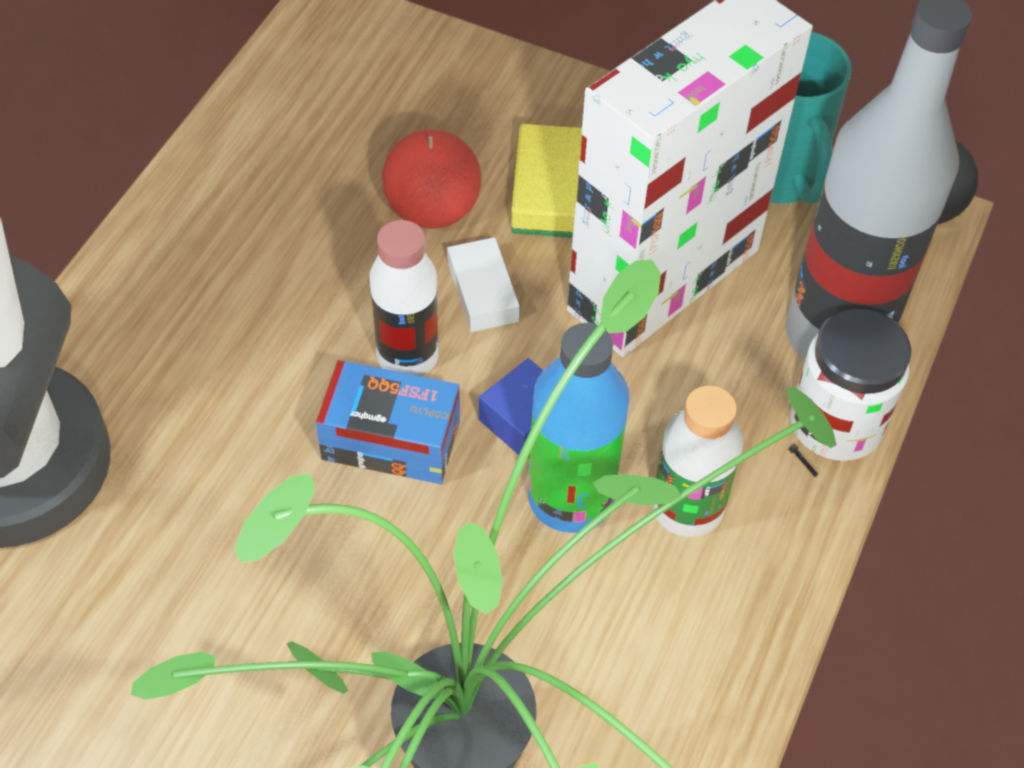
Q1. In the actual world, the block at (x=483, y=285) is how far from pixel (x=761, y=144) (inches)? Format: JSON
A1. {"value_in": 8.6}

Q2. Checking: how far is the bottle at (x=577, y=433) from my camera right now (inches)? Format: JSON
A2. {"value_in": 36.1}

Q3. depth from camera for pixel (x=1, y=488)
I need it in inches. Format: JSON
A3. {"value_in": 38.8}

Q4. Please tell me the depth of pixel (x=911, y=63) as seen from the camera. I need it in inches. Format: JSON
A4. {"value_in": 34.8}

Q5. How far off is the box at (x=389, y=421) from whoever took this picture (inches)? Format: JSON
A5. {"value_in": 39.5}

